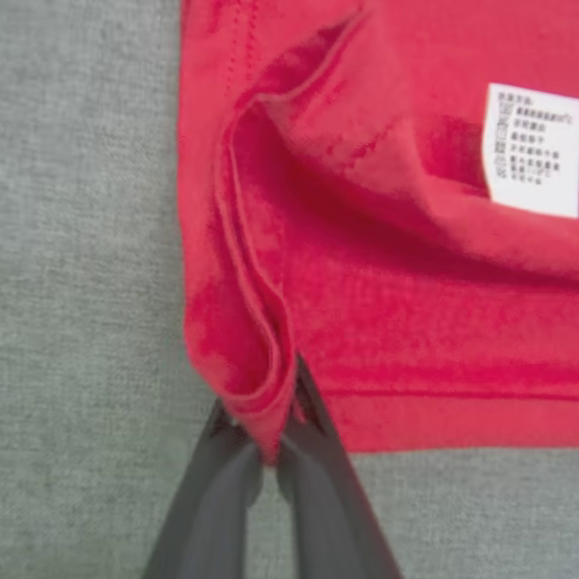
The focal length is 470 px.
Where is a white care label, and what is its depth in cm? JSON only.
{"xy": [535, 148], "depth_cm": 11.3}
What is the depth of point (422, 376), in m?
0.12
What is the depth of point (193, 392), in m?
0.11
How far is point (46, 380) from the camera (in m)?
0.10
